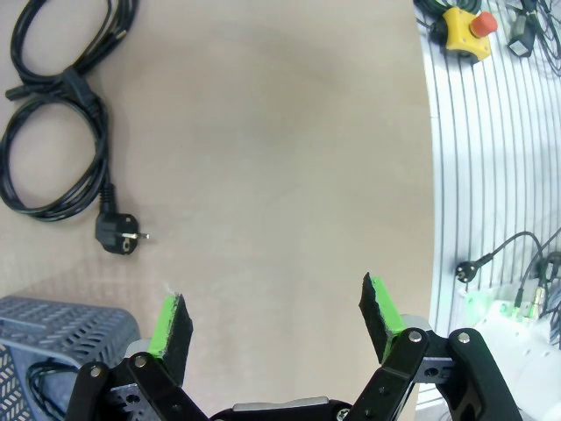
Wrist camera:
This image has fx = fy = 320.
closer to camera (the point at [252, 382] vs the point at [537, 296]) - The point at [252, 382]
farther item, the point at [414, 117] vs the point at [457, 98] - The point at [457, 98]
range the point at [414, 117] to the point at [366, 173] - 3.2 in
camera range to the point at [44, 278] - 10.8 in
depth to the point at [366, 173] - 11.9 in
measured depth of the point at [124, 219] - 10.2 in
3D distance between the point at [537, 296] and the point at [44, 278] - 29.3 in
